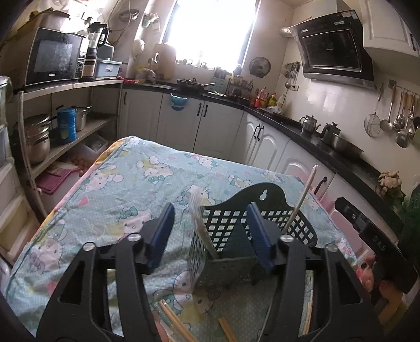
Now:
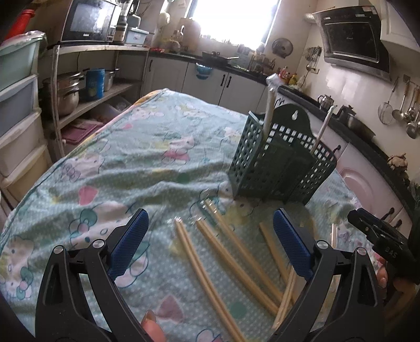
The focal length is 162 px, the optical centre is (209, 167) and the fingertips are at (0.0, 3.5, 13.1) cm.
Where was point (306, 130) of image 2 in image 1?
[280, 206]
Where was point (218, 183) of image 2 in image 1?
[174, 278]
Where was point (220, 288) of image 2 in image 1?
out of view
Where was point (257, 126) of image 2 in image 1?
[203, 242]
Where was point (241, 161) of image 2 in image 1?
[194, 263]
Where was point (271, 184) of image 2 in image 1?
[238, 272]
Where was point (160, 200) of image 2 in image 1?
[115, 303]
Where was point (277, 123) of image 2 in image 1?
[239, 209]
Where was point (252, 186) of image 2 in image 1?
[212, 279]
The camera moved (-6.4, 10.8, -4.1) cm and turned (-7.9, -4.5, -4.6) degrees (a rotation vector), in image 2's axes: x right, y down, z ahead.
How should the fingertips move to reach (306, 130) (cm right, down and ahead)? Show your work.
Match in image 1: (280, 206)
Lens distortion: too large to triangulate
Depth by eye ≈ 26.8 cm
Right of the camera ≈ 18.8 cm
Down from the camera ≈ -7.1 cm
Offset = (right, down, depth) - fingertips = (18.8, -7.1, 26.8) - (0.0, 3.5, 13.1) = (18.8, -10.6, 13.7) cm
If I closed now, would that point be between the fingertips? no
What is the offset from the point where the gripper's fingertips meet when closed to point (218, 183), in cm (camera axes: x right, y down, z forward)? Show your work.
Match in image 1: (174, 278)
Lens distortion: too large to triangulate
Depth by eye ≈ 26.8 cm
Right of the camera = (x - centre x) × depth / focal length = (218 - 209) × 26.8 / 162 = 1.5 cm
Down from the camera = (y - centre y) × depth / focal length = (183 - 167) × 26.8 / 162 = 2.6 cm
Offset = (right, down, depth) - fingertips = (1.5, 2.6, 26.8) - (0.0, 3.5, 13.1) = (1.5, -0.9, 13.7) cm
If I closed now, would that point be between the fingertips? no
